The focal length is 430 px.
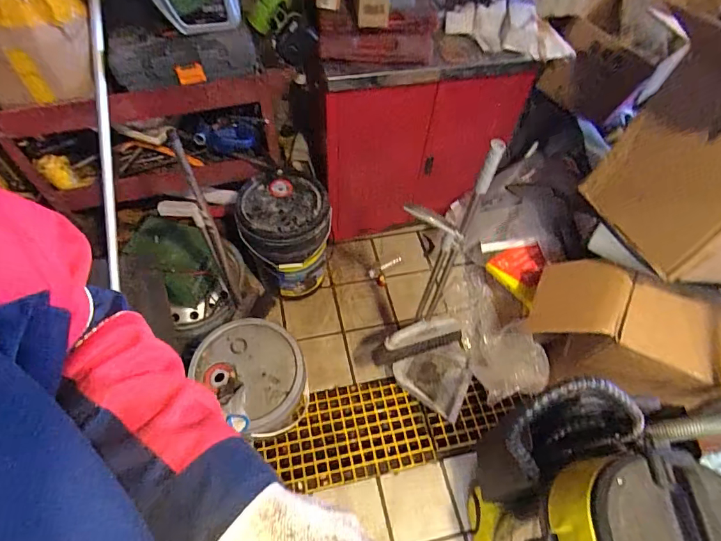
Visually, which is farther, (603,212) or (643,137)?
(603,212)

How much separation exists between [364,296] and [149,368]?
1.424 metres

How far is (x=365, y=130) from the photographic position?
4.726 feet

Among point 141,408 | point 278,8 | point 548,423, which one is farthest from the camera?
point 278,8

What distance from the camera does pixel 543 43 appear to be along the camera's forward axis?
138.4 cm

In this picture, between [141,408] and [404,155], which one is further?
[404,155]

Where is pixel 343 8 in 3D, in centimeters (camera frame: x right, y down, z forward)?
(-4.6, -71.4, 117.7)

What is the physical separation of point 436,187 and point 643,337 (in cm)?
89.8

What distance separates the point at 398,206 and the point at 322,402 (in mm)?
809

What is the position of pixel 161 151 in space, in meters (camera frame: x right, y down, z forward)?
(-0.701, -0.417, 1.519)

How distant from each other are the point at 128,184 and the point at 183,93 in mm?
410

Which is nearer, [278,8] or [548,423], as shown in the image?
[548,423]

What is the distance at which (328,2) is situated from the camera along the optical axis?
3.882 feet

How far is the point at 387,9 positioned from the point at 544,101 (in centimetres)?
87.4

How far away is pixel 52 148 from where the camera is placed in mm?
1337

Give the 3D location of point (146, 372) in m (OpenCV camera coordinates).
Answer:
(-0.167, 0.080, 0.337)

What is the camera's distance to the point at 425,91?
1.377 metres

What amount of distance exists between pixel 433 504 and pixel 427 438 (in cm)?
20.7

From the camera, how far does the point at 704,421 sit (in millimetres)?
912

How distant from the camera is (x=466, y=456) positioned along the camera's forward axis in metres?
1.422

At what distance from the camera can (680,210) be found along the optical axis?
3.300 feet

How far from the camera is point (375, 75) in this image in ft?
4.146

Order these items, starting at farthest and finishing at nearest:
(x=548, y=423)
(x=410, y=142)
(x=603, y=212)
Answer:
(x=410, y=142), (x=603, y=212), (x=548, y=423)
